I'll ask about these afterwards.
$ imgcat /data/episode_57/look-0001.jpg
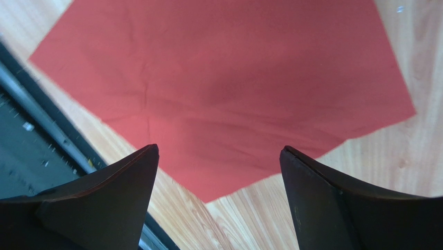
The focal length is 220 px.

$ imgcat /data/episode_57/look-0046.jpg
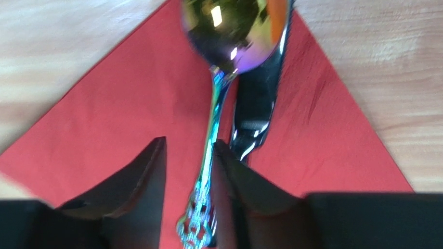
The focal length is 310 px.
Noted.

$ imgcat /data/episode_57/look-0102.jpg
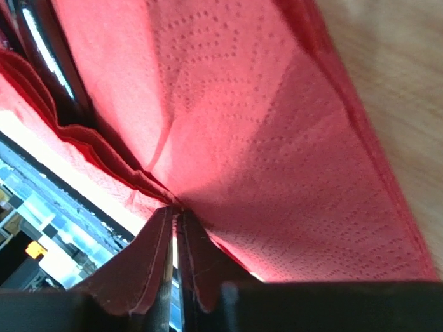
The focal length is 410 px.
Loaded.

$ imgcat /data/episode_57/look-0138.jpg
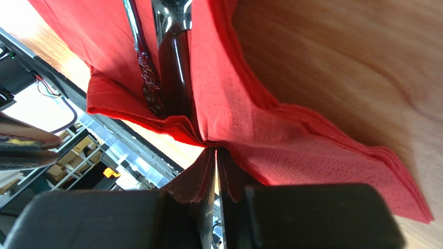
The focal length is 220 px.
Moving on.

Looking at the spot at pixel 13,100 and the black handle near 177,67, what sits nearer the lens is the black handle near 177,67.
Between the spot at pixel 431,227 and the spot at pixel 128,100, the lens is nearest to the spot at pixel 431,227.
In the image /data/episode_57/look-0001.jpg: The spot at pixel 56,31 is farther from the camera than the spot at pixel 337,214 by 0.07 meters.
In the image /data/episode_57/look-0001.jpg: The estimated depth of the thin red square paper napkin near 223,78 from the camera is 0.16 meters.
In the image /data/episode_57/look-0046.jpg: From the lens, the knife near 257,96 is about 0.15 meters away.
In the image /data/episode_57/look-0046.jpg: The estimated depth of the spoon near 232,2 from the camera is 0.11 meters.
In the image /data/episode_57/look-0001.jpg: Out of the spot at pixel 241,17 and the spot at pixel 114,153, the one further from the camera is the spot at pixel 114,153.
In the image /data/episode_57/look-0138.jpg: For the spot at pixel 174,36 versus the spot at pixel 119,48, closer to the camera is the spot at pixel 174,36.
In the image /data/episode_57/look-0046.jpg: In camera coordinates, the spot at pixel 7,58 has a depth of 0.14 meters.
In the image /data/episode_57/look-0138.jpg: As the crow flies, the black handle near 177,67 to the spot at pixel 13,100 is 0.51 meters.
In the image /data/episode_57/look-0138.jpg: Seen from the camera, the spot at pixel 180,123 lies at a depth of 0.13 meters.
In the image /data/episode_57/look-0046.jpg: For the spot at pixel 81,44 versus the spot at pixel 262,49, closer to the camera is the spot at pixel 262,49.
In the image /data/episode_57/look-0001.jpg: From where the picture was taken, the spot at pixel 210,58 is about 0.15 meters away.
